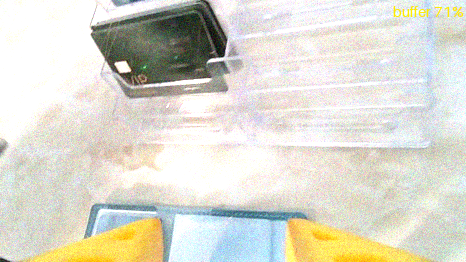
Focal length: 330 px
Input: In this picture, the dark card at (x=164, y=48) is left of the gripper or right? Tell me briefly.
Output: Left, no doubt.
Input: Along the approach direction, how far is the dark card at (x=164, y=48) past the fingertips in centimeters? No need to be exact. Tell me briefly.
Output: About 13 cm.
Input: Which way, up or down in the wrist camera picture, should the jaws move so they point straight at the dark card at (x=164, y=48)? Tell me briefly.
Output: Camera frame says up.
